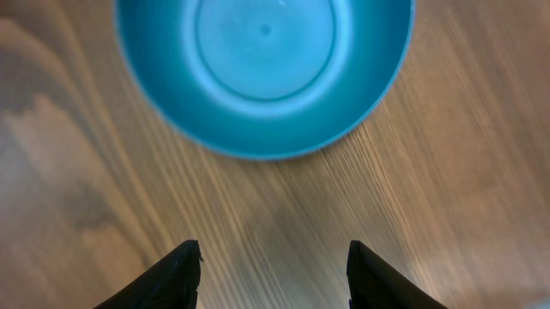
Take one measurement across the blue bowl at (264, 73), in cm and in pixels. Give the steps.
True size ≈ 17.9 cm
Edges: (136, 79), (394, 79)
Size in pixels = 394 − 136 = 258 px
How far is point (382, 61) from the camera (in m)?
0.206
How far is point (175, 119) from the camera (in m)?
0.199
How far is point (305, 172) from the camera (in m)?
0.252
